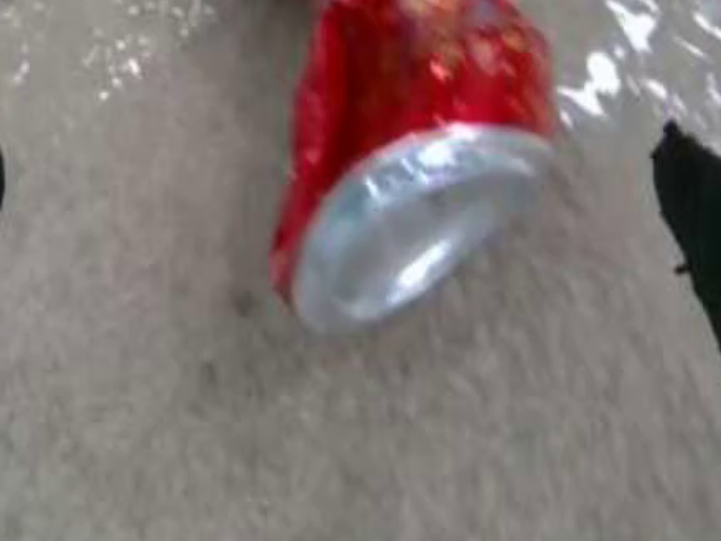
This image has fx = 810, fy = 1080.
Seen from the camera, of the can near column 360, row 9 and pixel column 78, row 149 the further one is pixel column 78, row 149.
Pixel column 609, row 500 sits 17cm from the camera.
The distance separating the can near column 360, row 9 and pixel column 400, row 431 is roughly 7cm.
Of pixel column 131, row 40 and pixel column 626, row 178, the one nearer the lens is pixel column 626, row 178.
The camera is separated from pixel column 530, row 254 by 18cm.
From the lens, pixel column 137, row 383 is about 20cm away.
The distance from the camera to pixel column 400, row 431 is 18cm.
